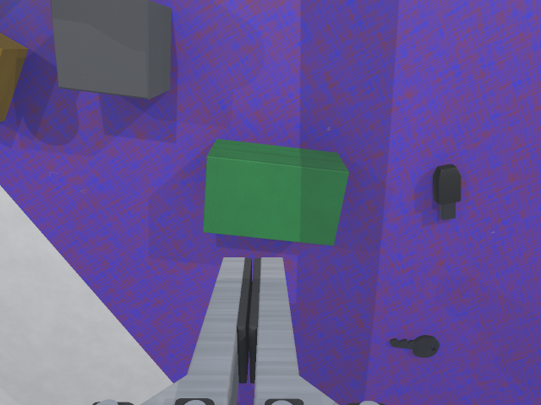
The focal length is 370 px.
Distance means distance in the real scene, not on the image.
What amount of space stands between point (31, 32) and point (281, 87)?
14.1 centimetres

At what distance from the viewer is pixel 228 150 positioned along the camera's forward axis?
0.207 metres

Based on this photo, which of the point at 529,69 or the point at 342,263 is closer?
the point at 529,69

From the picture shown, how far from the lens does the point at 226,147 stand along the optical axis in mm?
213

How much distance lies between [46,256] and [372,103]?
3.441 feet

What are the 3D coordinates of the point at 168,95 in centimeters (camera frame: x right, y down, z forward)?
(-6.0, -6.3, 21.8)

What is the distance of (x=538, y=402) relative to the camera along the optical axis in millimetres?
316

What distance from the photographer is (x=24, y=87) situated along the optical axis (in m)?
0.217

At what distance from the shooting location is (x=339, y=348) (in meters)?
0.294

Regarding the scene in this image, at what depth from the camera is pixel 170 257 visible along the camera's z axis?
0.858 ft

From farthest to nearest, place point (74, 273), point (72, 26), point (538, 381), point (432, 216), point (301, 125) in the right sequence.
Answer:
point (74, 273), point (538, 381), point (432, 216), point (301, 125), point (72, 26)

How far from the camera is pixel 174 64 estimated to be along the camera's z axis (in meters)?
0.211

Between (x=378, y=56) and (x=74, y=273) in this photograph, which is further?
(x=74, y=273)

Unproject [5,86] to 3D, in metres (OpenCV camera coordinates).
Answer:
(-0.146, -0.064, 0.206)

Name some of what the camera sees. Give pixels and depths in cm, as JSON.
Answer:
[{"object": "block", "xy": [274, 192], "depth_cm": 20.0}, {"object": "key", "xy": [418, 345], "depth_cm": 28.8}, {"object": "cube", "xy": [112, 46], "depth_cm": 16.9}, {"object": "plug", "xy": [447, 189], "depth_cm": 23.0}]

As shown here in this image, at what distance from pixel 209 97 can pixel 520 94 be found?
18.1 cm

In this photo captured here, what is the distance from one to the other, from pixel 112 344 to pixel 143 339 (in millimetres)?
973

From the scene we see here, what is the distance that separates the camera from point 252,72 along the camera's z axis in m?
0.213
